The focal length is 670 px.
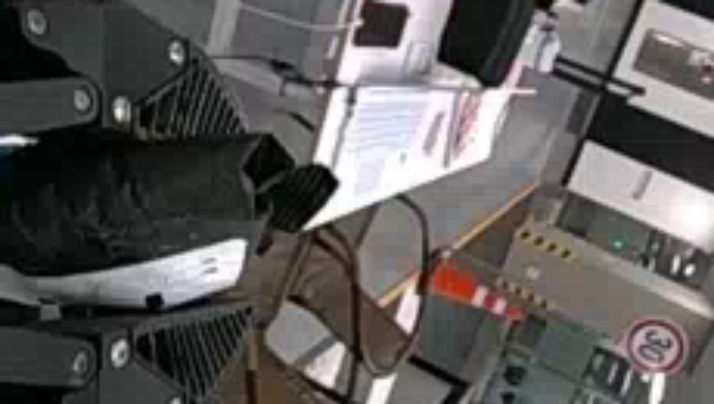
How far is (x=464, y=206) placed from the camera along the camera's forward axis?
5661 millimetres

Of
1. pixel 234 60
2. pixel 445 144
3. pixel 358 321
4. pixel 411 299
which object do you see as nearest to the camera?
pixel 234 60

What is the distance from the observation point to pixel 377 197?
1.466 meters

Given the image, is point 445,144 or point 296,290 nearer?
point 445,144

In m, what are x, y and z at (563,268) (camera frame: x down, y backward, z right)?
(0.776, -7.540, 2.405)

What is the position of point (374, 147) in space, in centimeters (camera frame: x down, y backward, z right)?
(-10.6, -133.9, 3.9)

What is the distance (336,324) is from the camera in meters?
2.060

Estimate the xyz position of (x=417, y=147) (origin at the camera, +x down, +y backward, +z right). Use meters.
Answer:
(-0.125, -1.557, 0.145)

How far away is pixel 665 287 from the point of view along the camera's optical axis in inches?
286.70

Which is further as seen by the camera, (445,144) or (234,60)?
(445,144)

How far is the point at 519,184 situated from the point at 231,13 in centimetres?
616.6

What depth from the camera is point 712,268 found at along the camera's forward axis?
326.08 inches

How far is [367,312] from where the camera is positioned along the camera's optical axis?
2108mm

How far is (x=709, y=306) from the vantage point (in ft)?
23.443

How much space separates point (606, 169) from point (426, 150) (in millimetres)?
8000

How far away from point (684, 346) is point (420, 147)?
406.5 cm

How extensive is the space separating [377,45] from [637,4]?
836.8 cm

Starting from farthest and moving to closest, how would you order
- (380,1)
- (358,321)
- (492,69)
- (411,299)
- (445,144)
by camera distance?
(411,299), (358,321), (445,144), (492,69), (380,1)

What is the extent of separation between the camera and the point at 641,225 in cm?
885.3

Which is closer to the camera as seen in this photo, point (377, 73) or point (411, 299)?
point (377, 73)

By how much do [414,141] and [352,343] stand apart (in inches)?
30.45

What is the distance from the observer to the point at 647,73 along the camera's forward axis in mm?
8452

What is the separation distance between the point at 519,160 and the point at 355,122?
5.778 m
